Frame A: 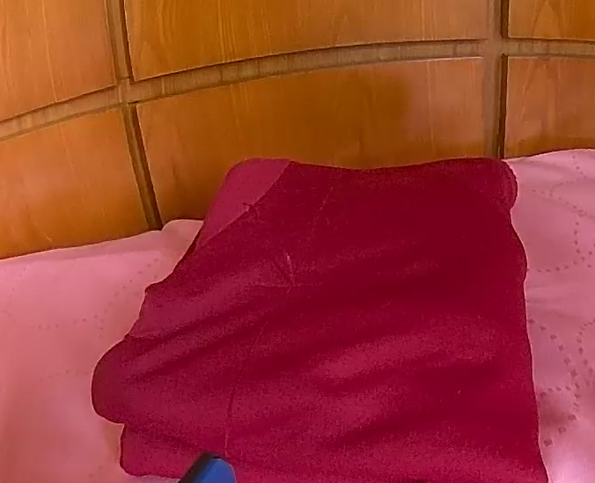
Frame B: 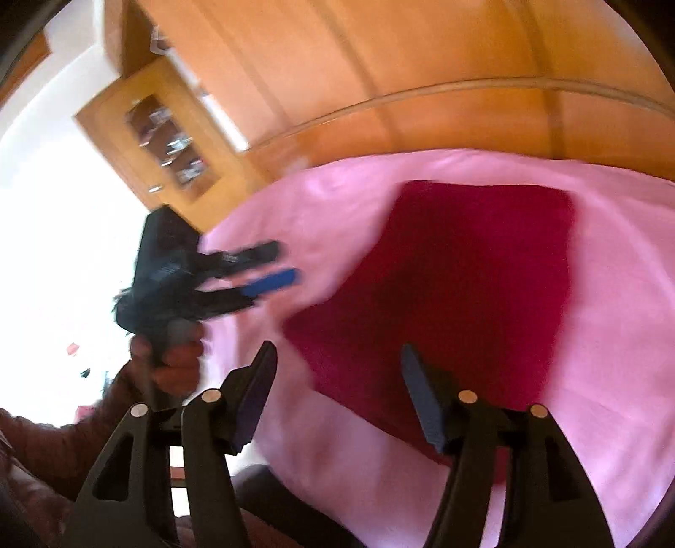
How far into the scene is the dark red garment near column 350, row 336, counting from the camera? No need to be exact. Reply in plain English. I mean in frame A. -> I'd estimate 28 cm.
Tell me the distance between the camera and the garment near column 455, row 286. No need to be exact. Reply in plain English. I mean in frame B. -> Around 24 cm.
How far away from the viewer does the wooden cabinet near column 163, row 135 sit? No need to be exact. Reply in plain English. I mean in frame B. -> I'd say 168 cm.
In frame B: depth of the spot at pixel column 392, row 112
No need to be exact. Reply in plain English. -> Looks like 49 cm.
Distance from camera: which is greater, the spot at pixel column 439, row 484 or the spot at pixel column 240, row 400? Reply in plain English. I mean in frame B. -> I think the spot at pixel column 439, row 484.
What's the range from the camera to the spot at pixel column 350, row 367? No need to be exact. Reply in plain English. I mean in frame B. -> 25 cm.
